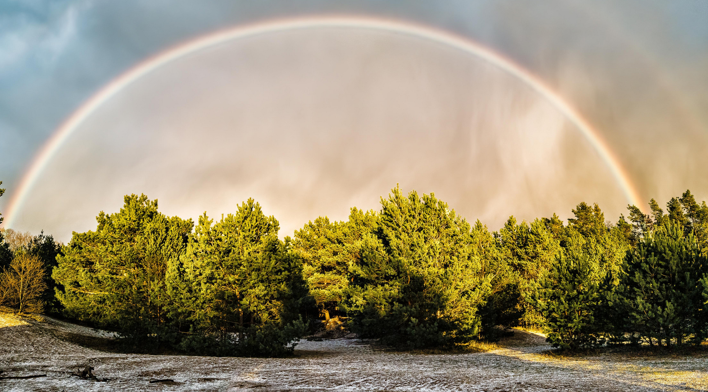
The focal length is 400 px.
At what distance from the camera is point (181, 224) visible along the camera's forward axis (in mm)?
25902

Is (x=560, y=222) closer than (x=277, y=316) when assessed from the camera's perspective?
No

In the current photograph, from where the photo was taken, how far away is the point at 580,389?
9.02 metres

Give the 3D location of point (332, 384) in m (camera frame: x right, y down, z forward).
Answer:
(-0.54, 4.78, 10.14)

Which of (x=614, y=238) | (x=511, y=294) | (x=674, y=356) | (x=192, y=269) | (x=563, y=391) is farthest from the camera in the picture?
(x=614, y=238)

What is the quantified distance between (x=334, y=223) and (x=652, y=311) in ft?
100

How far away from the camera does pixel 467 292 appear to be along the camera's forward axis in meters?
21.9

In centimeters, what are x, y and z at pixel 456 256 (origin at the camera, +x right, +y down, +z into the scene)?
(566, 334, 2206)

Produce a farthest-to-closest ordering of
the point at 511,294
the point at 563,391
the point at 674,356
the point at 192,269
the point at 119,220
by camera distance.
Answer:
the point at 511,294, the point at 119,220, the point at 192,269, the point at 674,356, the point at 563,391

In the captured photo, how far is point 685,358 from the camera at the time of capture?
14.4 metres

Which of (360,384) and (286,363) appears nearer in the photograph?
(360,384)

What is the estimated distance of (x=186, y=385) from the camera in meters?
9.65

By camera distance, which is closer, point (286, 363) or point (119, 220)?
point (286, 363)

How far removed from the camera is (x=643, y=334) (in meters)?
16.2

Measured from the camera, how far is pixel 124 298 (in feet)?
68.1

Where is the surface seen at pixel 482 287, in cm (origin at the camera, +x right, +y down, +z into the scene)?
(695, 495, 2156)

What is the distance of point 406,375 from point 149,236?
54.8ft

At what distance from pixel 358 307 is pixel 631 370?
11907mm

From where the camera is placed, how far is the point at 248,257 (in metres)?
18.9

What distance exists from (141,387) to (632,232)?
83.7 m

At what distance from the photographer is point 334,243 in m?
40.2

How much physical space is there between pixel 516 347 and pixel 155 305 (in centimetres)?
2011

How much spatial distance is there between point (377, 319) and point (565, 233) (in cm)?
4727
